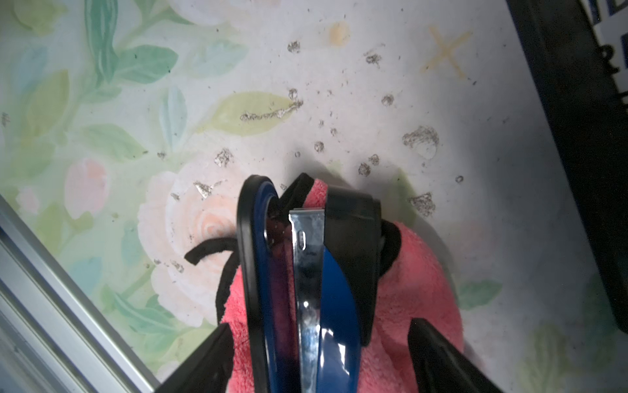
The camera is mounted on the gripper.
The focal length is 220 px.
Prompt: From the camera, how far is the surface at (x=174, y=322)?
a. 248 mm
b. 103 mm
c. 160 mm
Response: c. 160 mm

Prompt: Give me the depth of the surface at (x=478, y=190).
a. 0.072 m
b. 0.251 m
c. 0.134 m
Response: c. 0.134 m

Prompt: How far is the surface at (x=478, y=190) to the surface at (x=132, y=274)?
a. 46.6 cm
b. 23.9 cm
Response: b. 23.9 cm

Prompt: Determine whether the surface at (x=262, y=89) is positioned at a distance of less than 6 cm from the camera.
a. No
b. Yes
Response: a. No

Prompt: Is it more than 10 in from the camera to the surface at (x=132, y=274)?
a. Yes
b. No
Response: b. No

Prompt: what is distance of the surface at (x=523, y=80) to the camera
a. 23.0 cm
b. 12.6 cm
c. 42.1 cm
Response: b. 12.6 cm

